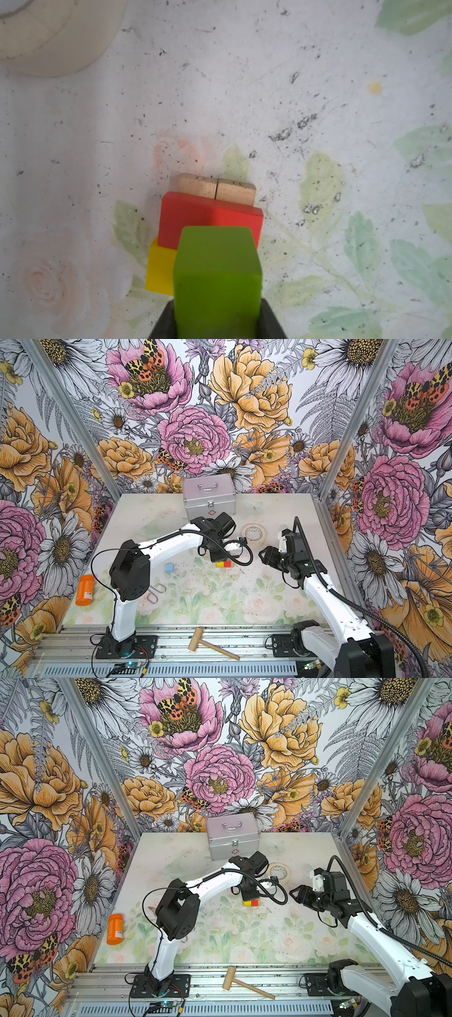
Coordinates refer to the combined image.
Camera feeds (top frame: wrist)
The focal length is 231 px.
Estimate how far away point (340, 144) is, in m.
0.148
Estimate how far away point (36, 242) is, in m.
0.183
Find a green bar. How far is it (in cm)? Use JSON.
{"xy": [217, 288], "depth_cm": 7.5}
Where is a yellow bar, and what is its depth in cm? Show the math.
Position in the image: (159, 267)
Endpoints: (159, 293), (163, 247)
Apparent span = √((163 − 159)² + (293 − 247)²) = 46 px
Real span ≈ 2.9 cm
Depth = focal length × real span ÷ apparent span = 231 × 2.9 ÷ 46 = 14.6 cm
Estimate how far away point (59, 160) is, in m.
0.168
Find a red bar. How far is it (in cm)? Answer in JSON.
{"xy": [202, 217], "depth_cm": 13.5}
